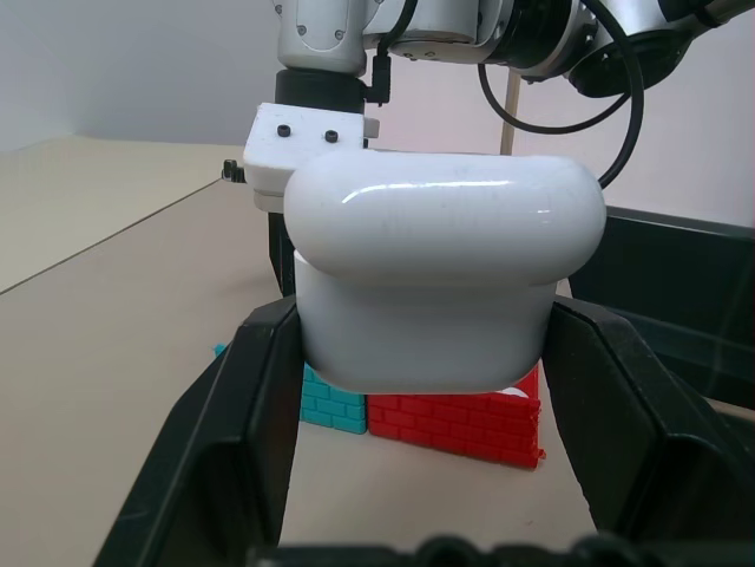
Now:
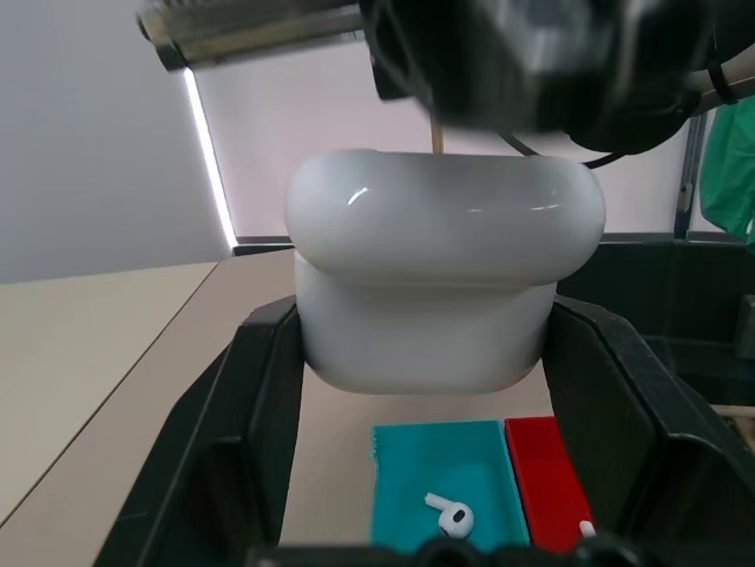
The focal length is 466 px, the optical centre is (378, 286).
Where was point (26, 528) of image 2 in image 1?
[85, 256]
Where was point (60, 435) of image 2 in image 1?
[120, 219]
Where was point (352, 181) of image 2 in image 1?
moved
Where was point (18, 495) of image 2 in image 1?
[84, 241]
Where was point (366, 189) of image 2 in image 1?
moved
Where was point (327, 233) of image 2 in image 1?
moved
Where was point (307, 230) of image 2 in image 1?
moved
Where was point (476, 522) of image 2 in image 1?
hidden
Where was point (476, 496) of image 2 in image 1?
hidden
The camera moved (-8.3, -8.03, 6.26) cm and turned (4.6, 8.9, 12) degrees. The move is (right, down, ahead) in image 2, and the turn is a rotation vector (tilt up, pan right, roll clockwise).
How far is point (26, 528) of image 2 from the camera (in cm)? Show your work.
In image 1: (85, 256)
Lens distortion: small
With the camera's turn undone = (85, 256) rotated by (-4.6, -8.9, -12) degrees = (-25, 369)
Parallax in y = 369 - 528 = -159 px
Pixels from centre = 369 - 286 = 83 px
Depth = (focal length · move down - pixels from centre · move ahead) / parallax = (466 · (-8.03) - 83 · 6.26) / (-159) = (-3741.98 - 519.58) / (-159) = -4261.56 / (-159) = 26.8 cm
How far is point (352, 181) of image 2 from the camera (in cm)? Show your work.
In image 1: it moved, so can't triangulate
Depth by eye ≈ 7.1 cm
